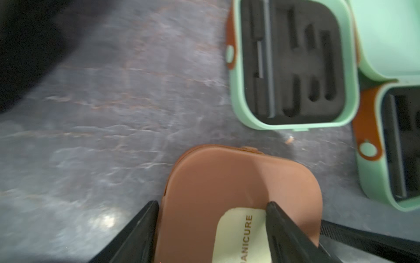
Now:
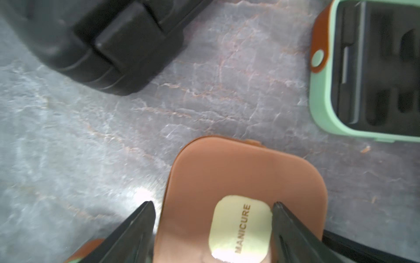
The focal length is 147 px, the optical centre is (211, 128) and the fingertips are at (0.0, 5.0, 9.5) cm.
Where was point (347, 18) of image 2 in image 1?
[255, 11]
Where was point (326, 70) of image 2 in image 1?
[237, 67]
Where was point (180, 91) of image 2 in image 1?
[73, 104]
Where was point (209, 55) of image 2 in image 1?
[109, 57]
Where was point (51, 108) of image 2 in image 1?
out of view
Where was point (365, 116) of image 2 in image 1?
[281, 109]
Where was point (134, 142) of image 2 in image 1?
[7, 182]
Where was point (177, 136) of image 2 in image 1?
[75, 162]
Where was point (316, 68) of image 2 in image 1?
[231, 65]
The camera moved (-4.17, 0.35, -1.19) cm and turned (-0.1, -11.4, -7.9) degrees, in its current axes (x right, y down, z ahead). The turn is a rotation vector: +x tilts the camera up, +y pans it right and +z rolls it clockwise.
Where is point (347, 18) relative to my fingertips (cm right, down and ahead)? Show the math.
Match in image 1: (255, 11)
Lens distortion: small
With the camera's turn undone = (255, 11) rotated by (0.1, 11.4, 7.9) degrees = (307, 9)
Parallax in x = 307 - 347 = -40 px
Pixels from centre = 307 - 211 = 96 px
Depth = (focal length * move right - pixels from centre * move ahead) / parallax = (147 * (-4.17) - 96 * (-1.19)) / (-40) = (-612.99 - (-114.24)) / (-40) = -498.75 / (-40) = 12.5 cm
Right of the camera ~ 11.7 cm
Down from the camera ~ -8.8 cm
Offset = (right, down, depth) - fingertips = (11.7, -8.8, 12.5) - (0.0, 5.0, 9.5) = (11.7, -13.8, 3.0) cm
Would closing now pinch that exact spot? no
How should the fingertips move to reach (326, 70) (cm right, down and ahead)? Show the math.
Match in image 1: (237, 67)
Lens distortion: small
With the camera's turn undone = (237, 67) rotated by (0.1, 11.4, 7.9) degrees = (278, 69)
Parallax in x = 278 - 326 = -48 px
Pixels from centre = 278 - 211 = 67 px
Depth = (focal length * move right - pixels from centre * move ahead) / parallax = (147 * (-4.17) - 67 * (-1.19)) / (-48) = (-612.99 - (-79.73)) / (-48) = -533.26 / (-48) = 11.1 cm
Right of the camera ~ 8.7 cm
Down from the camera ~ -4.1 cm
Offset = (right, down, depth) - fingertips = (8.7, -4.1, 11.1) - (0.0, 5.0, 9.5) = (8.7, -9.1, 1.6) cm
Would closing now pinch that exact spot? no
